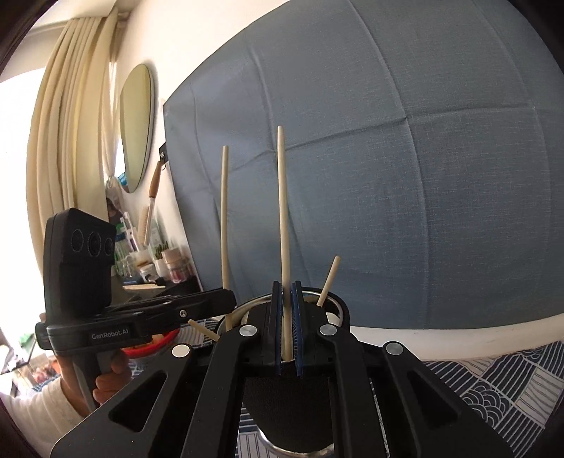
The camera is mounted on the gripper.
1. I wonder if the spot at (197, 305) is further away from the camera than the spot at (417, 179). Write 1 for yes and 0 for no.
0
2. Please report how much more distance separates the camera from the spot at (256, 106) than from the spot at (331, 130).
5.9 cm
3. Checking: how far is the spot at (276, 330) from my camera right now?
8.3 cm
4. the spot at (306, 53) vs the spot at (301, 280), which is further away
The spot at (301, 280)
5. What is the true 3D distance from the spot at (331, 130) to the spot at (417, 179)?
13.2 cm
